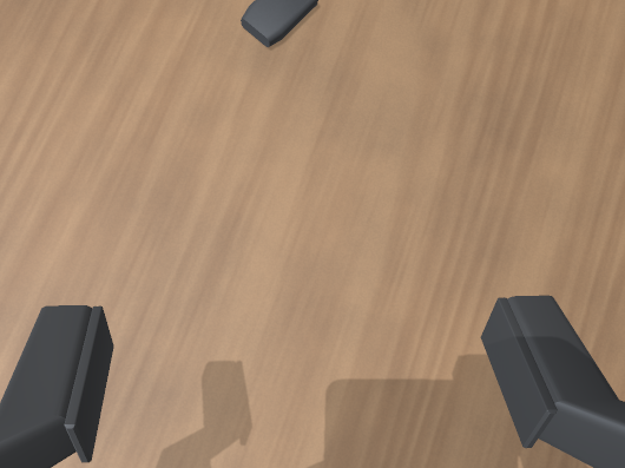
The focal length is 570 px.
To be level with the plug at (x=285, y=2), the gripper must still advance 6 inches.
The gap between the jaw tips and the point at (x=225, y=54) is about 6 inches.
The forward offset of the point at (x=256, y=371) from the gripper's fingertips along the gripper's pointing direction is 2 inches.
